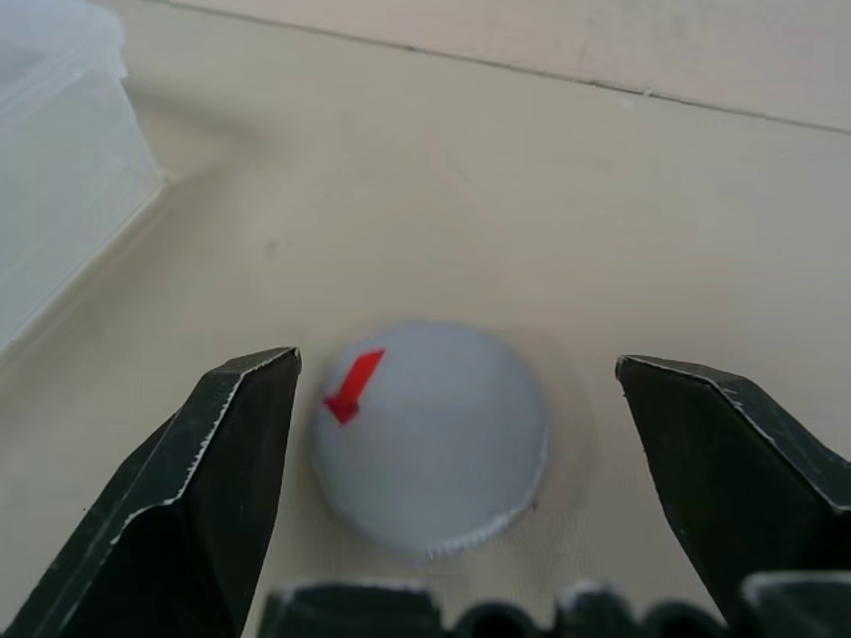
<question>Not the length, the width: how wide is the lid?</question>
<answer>0.045 m.</answer>
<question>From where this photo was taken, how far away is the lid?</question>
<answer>0.096 m.</answer>
